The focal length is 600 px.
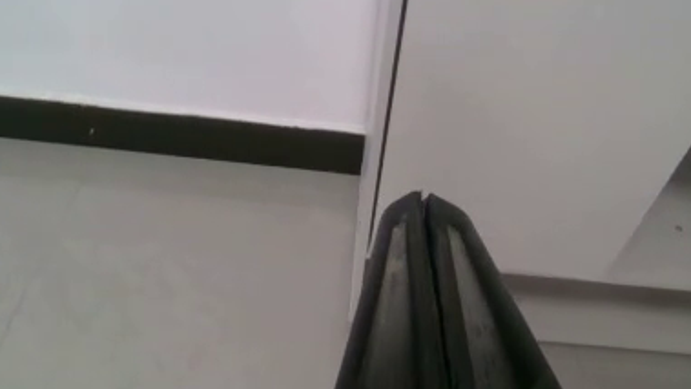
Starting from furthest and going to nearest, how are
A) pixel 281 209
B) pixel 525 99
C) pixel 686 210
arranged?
pixel 281 209
pixel 686 210
pixel 525 99

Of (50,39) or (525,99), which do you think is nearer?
(525,99)

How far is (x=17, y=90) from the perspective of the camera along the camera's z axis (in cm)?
84.7

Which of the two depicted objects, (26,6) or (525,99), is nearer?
(525,99)

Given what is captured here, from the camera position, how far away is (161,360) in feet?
2.238

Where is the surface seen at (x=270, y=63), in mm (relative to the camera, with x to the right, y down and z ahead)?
(-99, -171, 800)

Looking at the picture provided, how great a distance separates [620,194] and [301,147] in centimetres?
46.9

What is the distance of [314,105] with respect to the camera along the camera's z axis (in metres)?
0.839

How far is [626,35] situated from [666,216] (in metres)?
0.349

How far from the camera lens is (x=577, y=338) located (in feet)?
2.423

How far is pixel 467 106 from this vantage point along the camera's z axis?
1.609 ft

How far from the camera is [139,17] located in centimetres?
76.8

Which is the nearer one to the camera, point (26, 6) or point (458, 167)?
point (458, 167)

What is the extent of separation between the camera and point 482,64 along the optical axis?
1.520 ft

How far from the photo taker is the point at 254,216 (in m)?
0.841

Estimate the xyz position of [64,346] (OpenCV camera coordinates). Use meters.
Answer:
(-0.325, 0.176, 0.684)

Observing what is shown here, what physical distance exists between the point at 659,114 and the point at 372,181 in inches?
10.09

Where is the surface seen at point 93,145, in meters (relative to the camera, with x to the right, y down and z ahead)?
(-0.370, -0.071, 0.893)

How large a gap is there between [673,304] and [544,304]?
0.571 ft

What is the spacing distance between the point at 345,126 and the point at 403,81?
0.389 meters

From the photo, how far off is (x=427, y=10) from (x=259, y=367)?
0.450 meters

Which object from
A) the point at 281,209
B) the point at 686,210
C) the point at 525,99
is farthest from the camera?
the point at 281,209

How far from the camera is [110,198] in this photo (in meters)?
0.836
